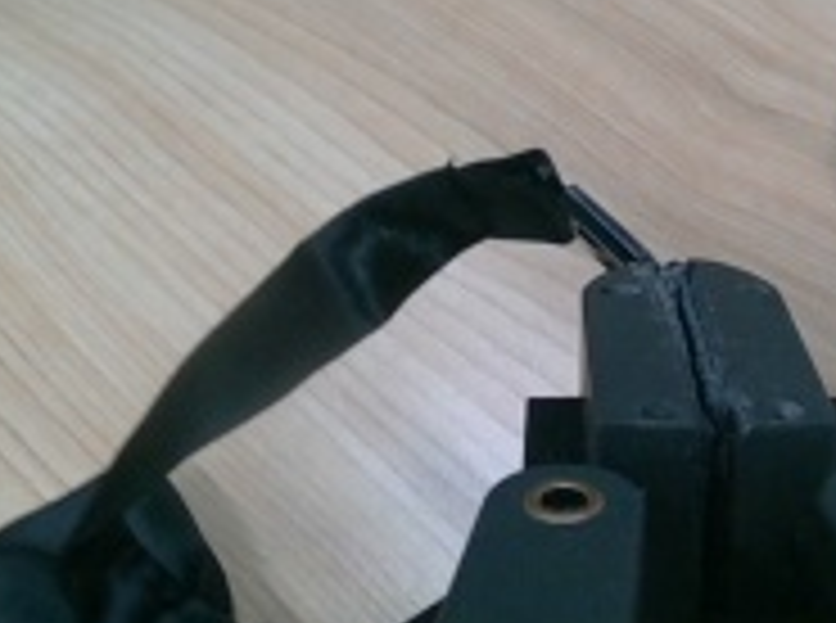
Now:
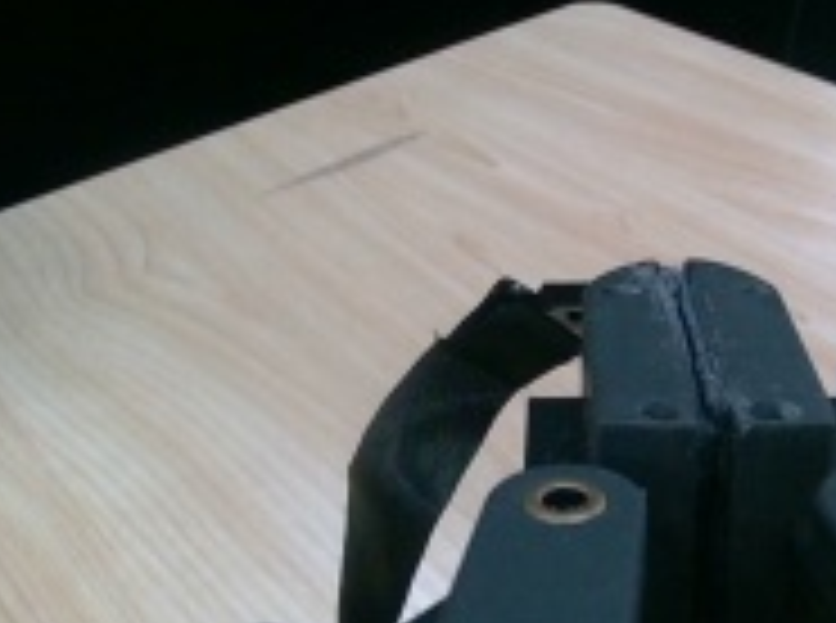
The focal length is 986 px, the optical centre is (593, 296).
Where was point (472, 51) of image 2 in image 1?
out of view
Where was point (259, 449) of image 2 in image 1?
[209, 69]
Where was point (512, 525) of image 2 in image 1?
on the gripper
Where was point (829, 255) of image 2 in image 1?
out of view
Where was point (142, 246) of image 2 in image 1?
out of view
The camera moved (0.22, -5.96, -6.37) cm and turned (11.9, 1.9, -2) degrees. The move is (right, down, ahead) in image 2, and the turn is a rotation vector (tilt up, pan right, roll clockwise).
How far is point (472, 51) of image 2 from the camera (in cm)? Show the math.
In image 1: out of view, so can't triangulate
Estimated depth ≈ 58.7 cm
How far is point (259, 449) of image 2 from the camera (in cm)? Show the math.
In image 1: (209, 69)
Lens distortion: small
With the camera's turn undone = (209, 69) rotated by (-11.9, -1.9, 2) degrees = (186, 263)
Shift in y = 263 - 449 = -186 px
Pixels from centre = 263 - 296 = -33 px
Depth = (focal length × move down - pixels from centre × move ahead) / shift = (986 × (-5.96) - (-33) × (-6.37)) / (-186) = (-5876.56 - 210.21) / (-186) = -6086.77 / (-186) = 32.7 cm
